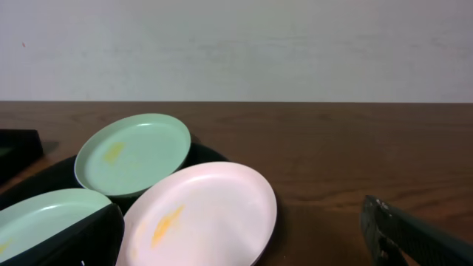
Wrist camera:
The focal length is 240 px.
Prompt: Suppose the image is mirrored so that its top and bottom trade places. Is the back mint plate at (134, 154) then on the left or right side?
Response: left

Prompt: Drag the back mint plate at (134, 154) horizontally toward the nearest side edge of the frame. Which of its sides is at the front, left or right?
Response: left

